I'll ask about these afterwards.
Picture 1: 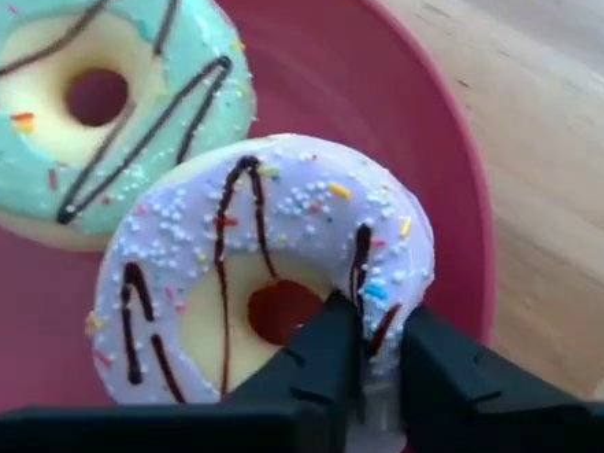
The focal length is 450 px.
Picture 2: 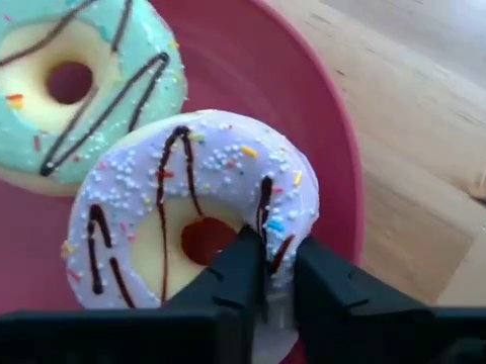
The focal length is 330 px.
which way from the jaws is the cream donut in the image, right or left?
Left
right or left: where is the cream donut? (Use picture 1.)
Left
